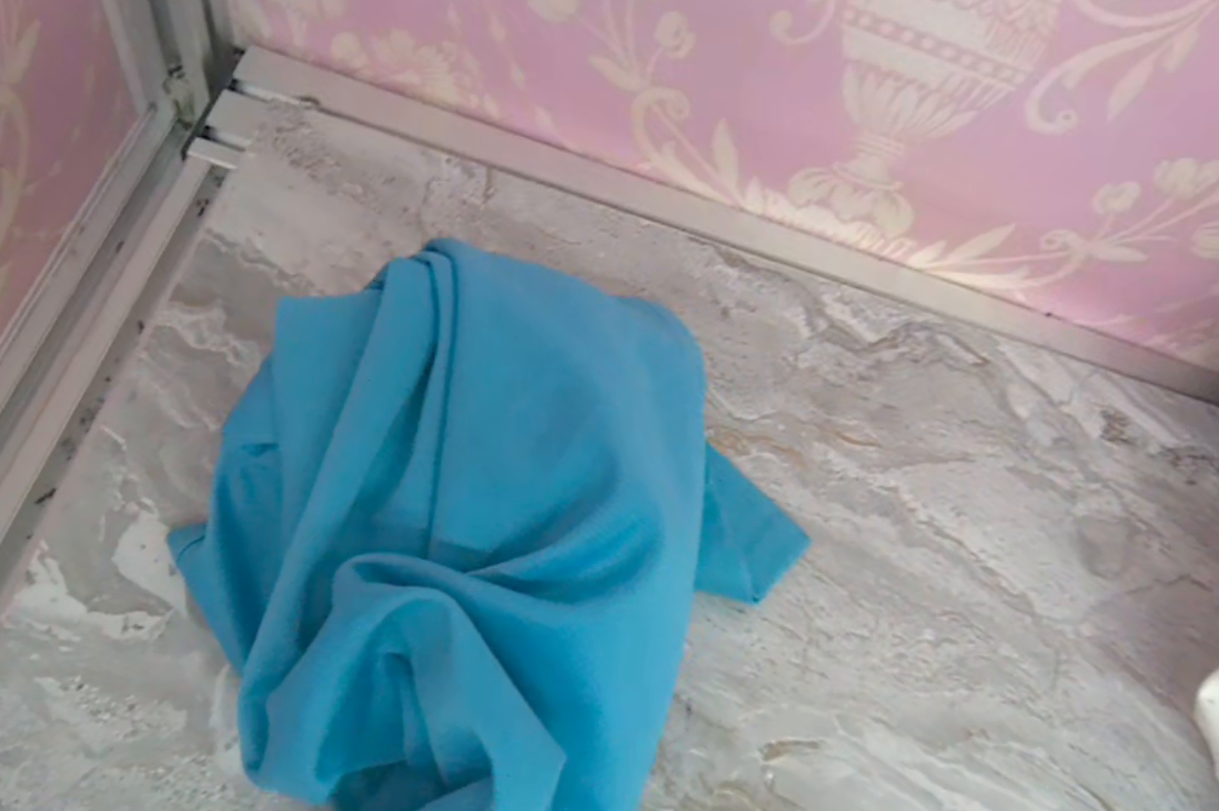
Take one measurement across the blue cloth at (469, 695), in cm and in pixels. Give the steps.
True span ≈ 16.4 cm
Edge pixels: (189, 586), (651, 766)
Span in the image = √((651 − 189)² + (766 − 586)²) = 496 px
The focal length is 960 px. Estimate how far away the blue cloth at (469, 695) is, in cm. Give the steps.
Depth = focal length × true span ÷ span in the image = 960 × 16.4 ÷ 496 = 31.7 cm
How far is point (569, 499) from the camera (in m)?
0.291
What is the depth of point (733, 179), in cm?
48.2
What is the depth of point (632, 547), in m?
0.288
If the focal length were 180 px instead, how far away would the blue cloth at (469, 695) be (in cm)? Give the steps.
Depth = focal length × true span ÷ span in the image = 180 × 16.4 ÷ 496 = 6.0 cm
